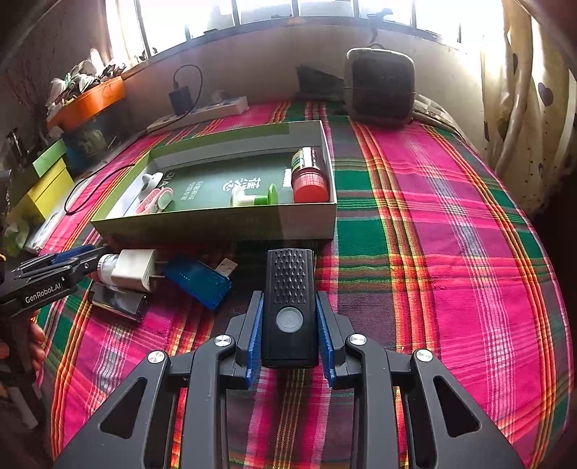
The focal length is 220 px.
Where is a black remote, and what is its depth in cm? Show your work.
Position in the image: (290, 303)
Edges: (263, 308), (316, 308)
Span in the image = 316 - 263 = 53 px
Actual span ~ 2.7 cm
Distance = focal length * actual span / span in the image = 220 * 2.7 / 53 = 11.2 cm
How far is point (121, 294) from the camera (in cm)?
13.9
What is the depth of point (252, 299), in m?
0.111
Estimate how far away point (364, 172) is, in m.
0.220
